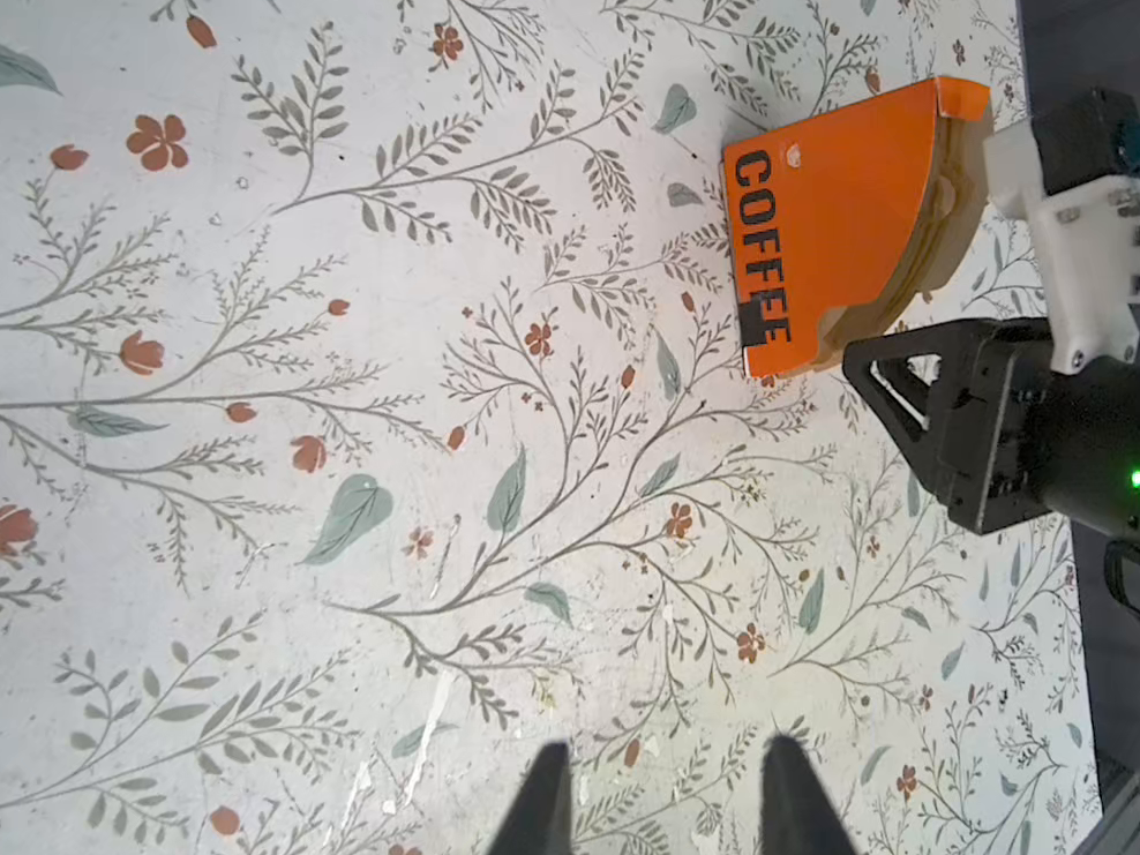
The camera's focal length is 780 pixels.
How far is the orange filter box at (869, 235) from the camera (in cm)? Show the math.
Physical size ≈ 8.8 cm
Edges: (829, 113), (897, 316)
Apparent size = √((897 − 829)² + (316 − 113)²) = 214 px
Distance = focal length × physical size ÷ apparent size = 780 × 8.8 ÷ 214 = 32.1 cm
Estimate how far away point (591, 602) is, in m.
0.328
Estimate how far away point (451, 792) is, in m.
0.284
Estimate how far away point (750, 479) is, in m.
0.395
